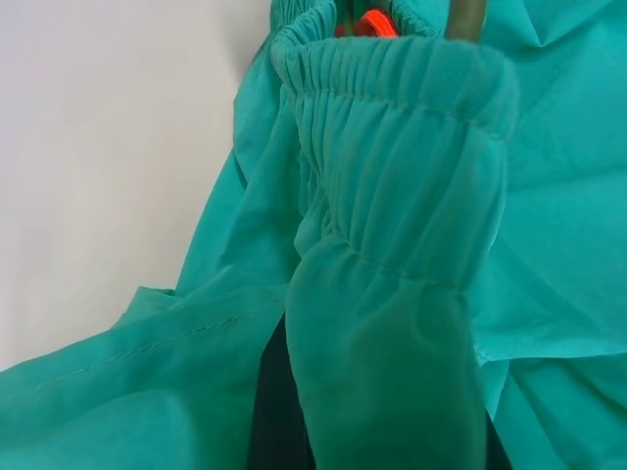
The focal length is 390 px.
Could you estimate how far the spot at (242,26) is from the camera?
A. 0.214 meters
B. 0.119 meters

A

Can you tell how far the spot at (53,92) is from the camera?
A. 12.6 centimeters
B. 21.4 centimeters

B

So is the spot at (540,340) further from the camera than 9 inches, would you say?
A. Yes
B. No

B

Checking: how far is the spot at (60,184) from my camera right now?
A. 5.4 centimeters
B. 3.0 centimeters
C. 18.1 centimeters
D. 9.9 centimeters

C

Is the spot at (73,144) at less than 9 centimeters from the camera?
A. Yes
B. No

B

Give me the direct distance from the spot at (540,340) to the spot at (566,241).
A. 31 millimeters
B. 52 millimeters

A

